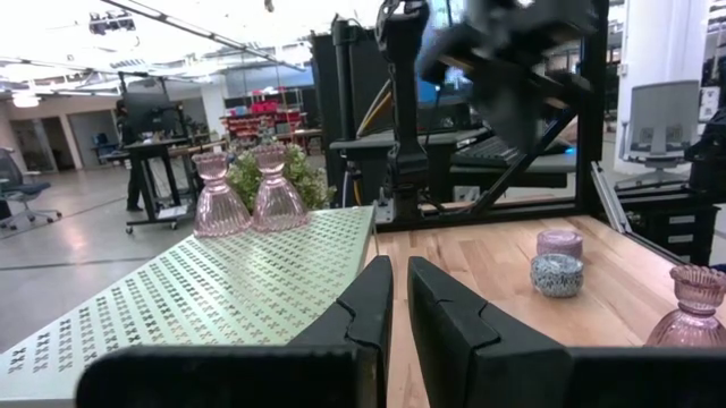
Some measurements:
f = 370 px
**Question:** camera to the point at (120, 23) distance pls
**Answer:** 407.8 cm

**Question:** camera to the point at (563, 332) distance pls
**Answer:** 39.8 cm

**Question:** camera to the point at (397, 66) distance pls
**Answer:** 64.9 cm

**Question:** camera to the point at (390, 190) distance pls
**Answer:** 76.2 cm

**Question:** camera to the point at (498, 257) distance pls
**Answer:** 58.0 cm

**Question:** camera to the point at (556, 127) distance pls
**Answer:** 69.7 cm

